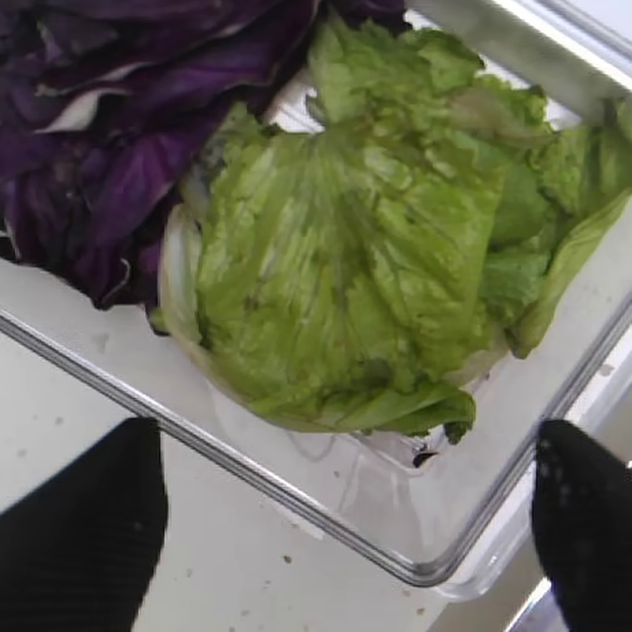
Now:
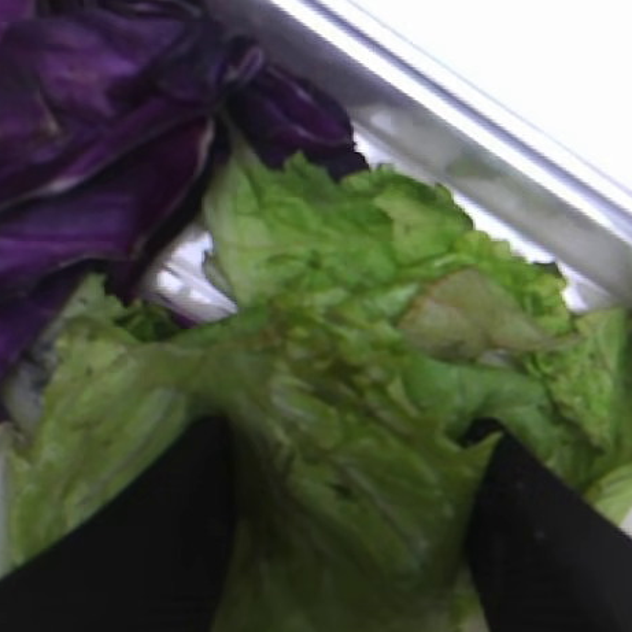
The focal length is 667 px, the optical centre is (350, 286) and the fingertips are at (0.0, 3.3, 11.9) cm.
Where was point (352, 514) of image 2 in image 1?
[417, 233]
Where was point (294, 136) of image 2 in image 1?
[366, 8]
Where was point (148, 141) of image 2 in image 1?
[282, 1]
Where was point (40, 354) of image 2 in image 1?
[205, 157]
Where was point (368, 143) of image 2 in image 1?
[413, 16]
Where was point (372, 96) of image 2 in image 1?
out of view
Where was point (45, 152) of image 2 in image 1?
[211, 22]
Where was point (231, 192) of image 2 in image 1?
[326, 46]
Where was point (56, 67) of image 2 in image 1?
out of view
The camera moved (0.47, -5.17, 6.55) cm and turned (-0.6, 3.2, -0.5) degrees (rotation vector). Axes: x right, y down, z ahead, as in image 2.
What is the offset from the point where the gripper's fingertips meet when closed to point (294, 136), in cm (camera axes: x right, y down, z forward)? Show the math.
Same point in image 1: (366, 8)
Lens distortion: small
Without the rotation = (366, 8) rotated by (0.6, -3.2, 0.5) degrees = (331, 0)
Disparity in y = 0 - 136 = -136 px
Pixels from centre = 0 - 286 = -286 px
Depth = (focal length * move down - pixels from centre * move ahead) / disparity = (667 * (-5.17) - (-286) * 6.55) / (-136) = (-3448.39 - (-1873.3)) / (-136) = -1575.09 / (-136) = 11.6 cm
Right of the camera = (x - centre x) * depth / focal length = (294 - 350) * 11.6 / 667 = -1.0 cm
Down from the camera = (y - centre y) * depth / focal length = (136 - 286) * 11.6 / 667 = -2.6 cm
Offset = (right, down, depth) - fingertips = (-1.0, -2.6, 11.6) - (0.0, 3.3, 11.9) = (-1.0, -5.9, -0.3) cm
Is that point where the fingertips would close? no
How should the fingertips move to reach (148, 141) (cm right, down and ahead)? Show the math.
Same point in image 1: (282, 1)
Lens distortion: small
Without the rotation = (282, 1) rotated by (0.6, -3.2, 0.5) degrees = (246, -10)
Disparity in y = -10 - 141 = -151 px
Pixels from centre = -10 - 286 = -296 px
Depth = (focal length * move down - pixels from centre * move ahead) / disparity = (667 * (-5.17) - (-296) * 6.55) / (-151) = (-3448.39 - (-1938.8)) / (-151) = -1509.59 / (-151) = 10.0 cm
Right of the camera = (x - centre x) * depth / focal length = (148 - 350) * 10.0 / 667 = -3.0 cm
Down from the camera = (y - centre y) * depth / focal length = (141 - 286) * 10.0 / 667 = -2.2 cm
Offset = (right, down, depth) - fingertips = (-3.0, -2.2, 10.0) - (0.0, 3.3, 11.9) = (-3.0, -5.5, -1.9) cm
Is that point where the fingertips would close? no
